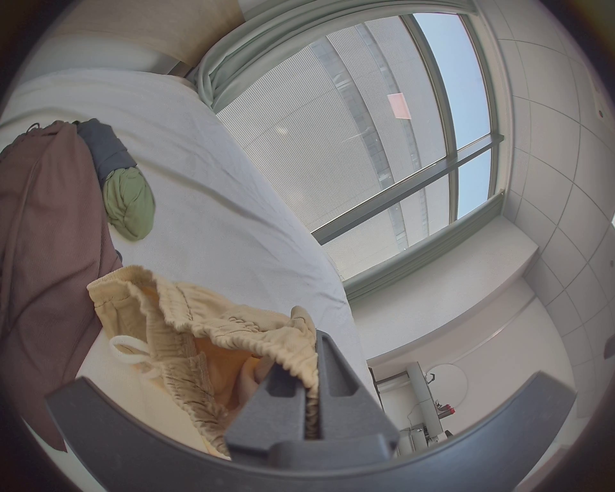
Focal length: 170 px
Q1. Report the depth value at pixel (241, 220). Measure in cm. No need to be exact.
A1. 54 centimetres

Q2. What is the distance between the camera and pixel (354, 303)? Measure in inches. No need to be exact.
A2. 83 inches

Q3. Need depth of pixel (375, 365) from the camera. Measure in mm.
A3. 1896 millimetres

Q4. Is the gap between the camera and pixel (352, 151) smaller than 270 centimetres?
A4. yes

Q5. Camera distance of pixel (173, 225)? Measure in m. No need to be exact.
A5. 0.28 metres

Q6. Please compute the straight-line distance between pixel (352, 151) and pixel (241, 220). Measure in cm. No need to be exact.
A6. 109 centimetres

